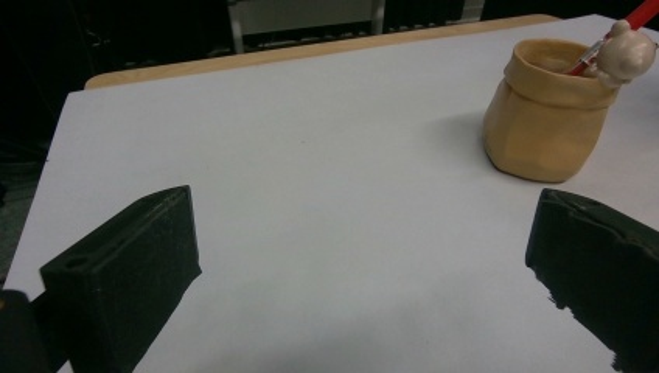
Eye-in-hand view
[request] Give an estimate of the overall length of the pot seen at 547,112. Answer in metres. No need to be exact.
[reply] 0.11
